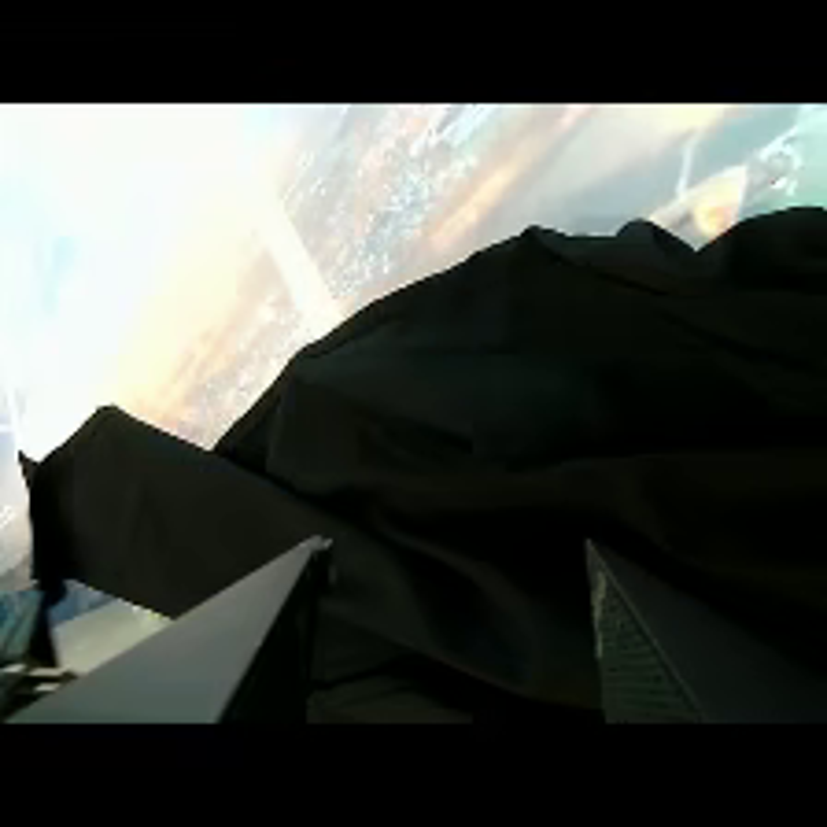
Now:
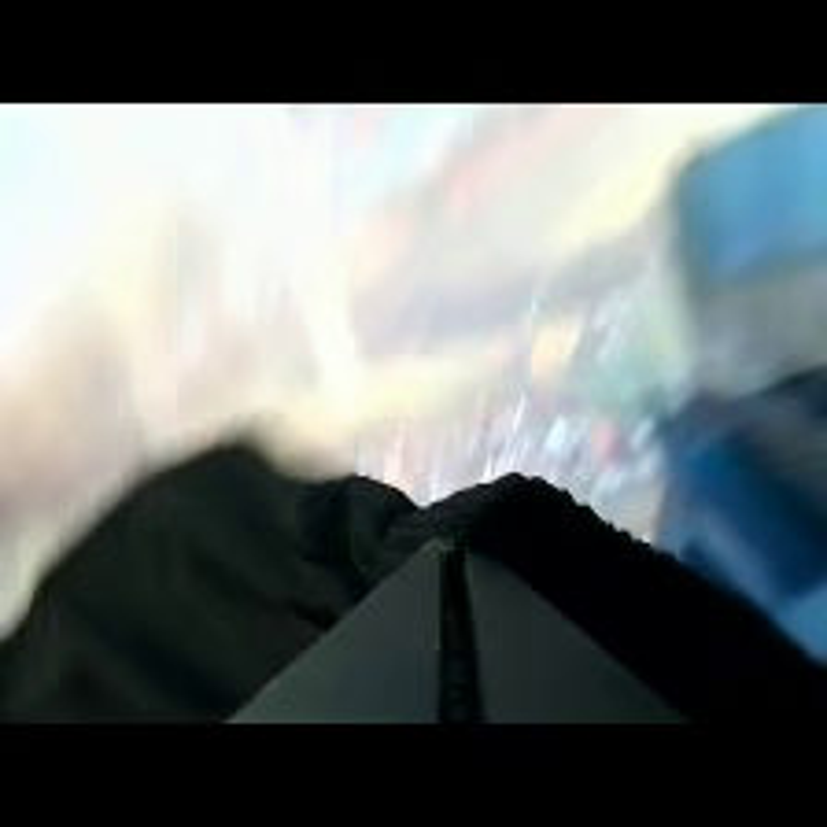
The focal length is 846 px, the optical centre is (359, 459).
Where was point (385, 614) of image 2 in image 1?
on the gripper
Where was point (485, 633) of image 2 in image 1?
on the gripper
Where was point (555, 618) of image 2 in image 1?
on the gripper
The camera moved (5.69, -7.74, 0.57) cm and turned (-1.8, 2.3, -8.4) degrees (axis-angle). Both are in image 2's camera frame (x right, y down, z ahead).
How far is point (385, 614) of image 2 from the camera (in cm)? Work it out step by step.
Match in image 1: it moves with the camera, so can't triangulate
Depth by eye ≈ 12.7 cm
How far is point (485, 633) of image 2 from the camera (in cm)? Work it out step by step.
Match in image 1: it moves with the camera, so can't triangulate
Depth by eye ≈ 12.6 cm
